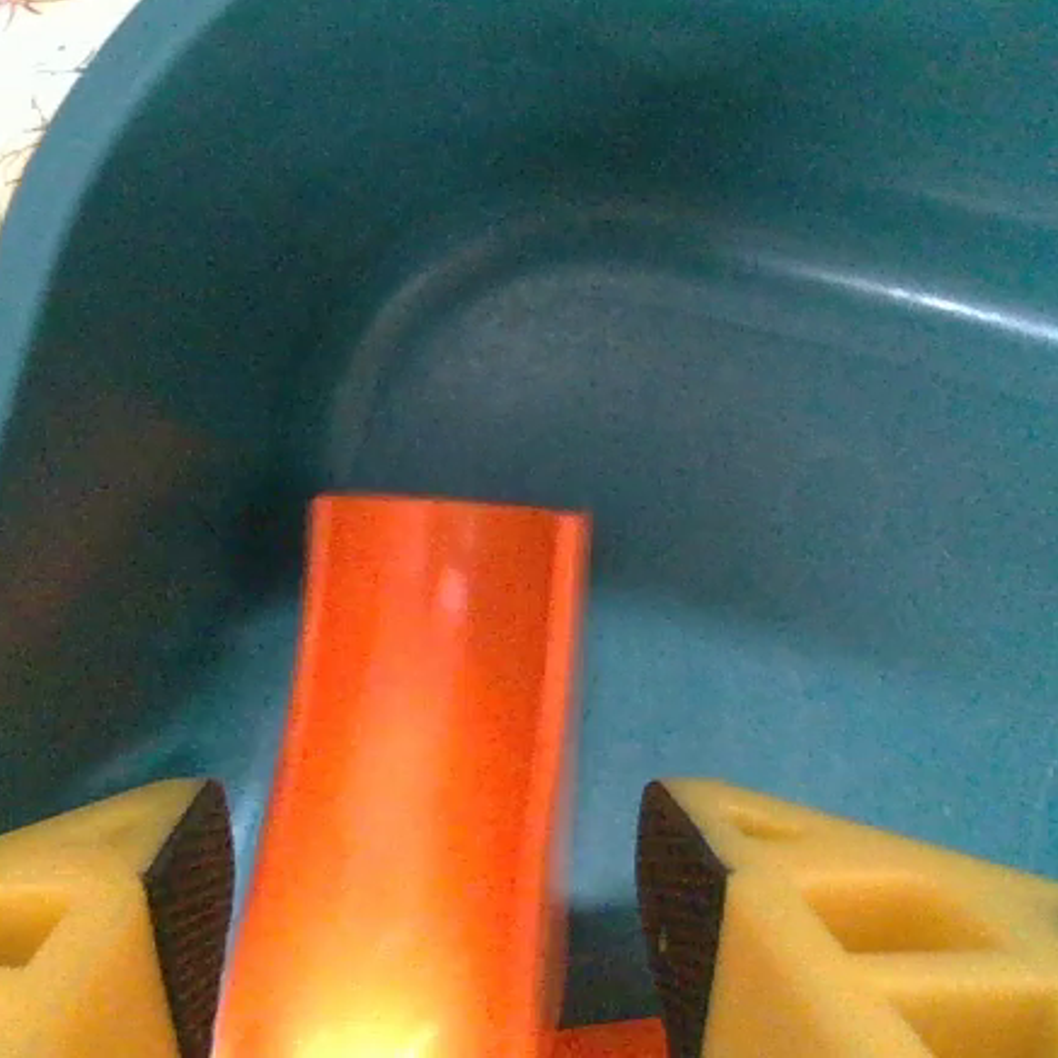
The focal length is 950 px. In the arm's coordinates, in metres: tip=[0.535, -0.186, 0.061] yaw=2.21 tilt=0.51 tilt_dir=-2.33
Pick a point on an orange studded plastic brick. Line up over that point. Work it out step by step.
Orange studded plastic brick: pixel (422, 722)
Going straight down, the gripper lands at: (444, 791)
Gap right in the image: about -0.002 m
Gap up in the image: about 0.008 m
Image right, in the arm's axes = (cos(yaw), sin(yaw)) = (cos(2.21), sin(2.21)) = (-0.597, 0.803)
Image up, in the arm's axes = (-sin(yaw), cos(yaw)) = (-0.803, -0.597)
Move = gap right * image right + gap up * image up = -0.002 * (-0.597, 0.803) + 0.008 * (-0.803, -0.597) = (-0.005, -0.006) m
Goal = tip + move = (0.535, -0.186) + (-0.005, -0.006) = (0.530, -0.192) m
Distance to move = sqrt((-0.005)^2 + (-0.006)^2) = 0.008 m
Lined up before the move (within 0.02 m)? 0.008 < 0.02, so yes
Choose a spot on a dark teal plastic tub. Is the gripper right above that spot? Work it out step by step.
Dark teal plastic tub: pixel (122, 260)
Going straight down, the gripper lands at: (444, 791)
Gap right in the image: about -0.022 m
Gap up in the image: about 0.051 m
Image right, in the arm's axes = (cos(yaw), sin(yaw)) = (cos(2.21), sin(2.21)) = (-0.597, 0.803)
Image up, in the arm's axes = (-sin(yaw), cos(yaw)) = (-0.803, -0.597)
Move = gap right * image right + gap up * image up = -0.022 * (-0.597, 0.803) + 0.051 * (-0.803, -0.597) = (-0.028, -0.048) m
Goal = tip + move = (0.535, -0.186) + (-0.028, -0.048) = (0.507, -0.234) m
Distance to move = sqrt((-0.028)^2 + (-0.048)^2) = 0.056 m
Lined up (within 0.02 m)? 0.056 >= 0.02, so no
